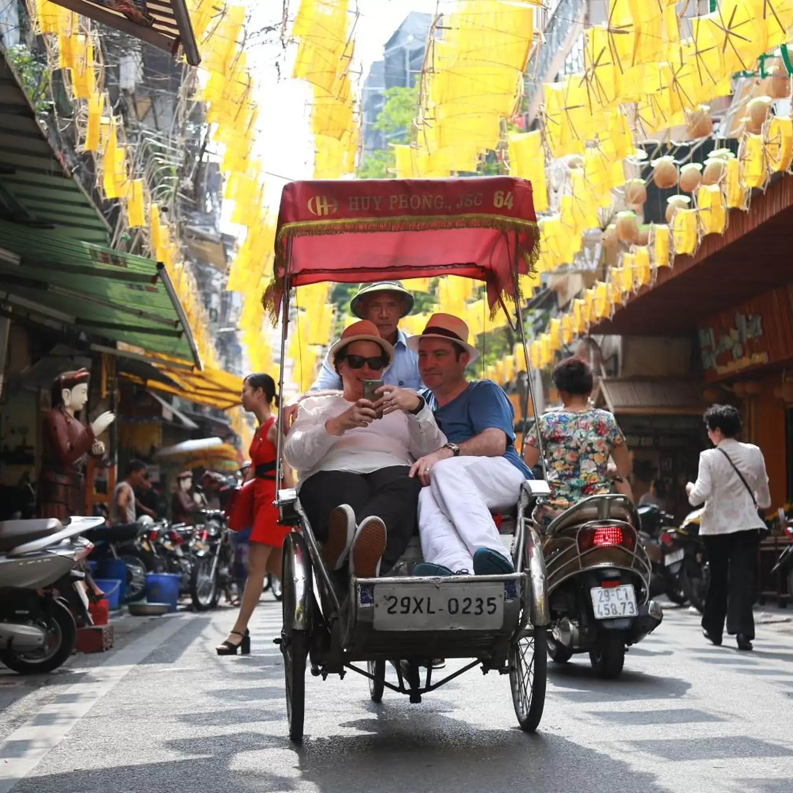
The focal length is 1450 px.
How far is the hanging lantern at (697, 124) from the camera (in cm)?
1504.7
